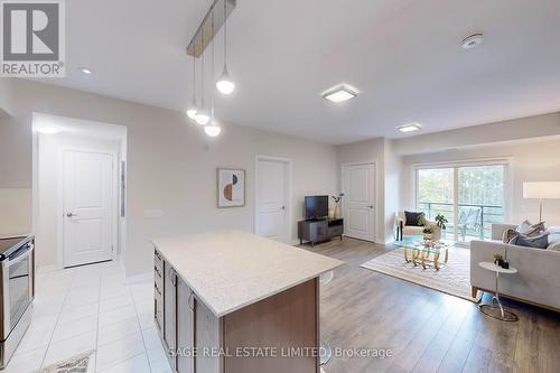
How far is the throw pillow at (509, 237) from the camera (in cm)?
276.4
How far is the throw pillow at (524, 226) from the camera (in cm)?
348.8
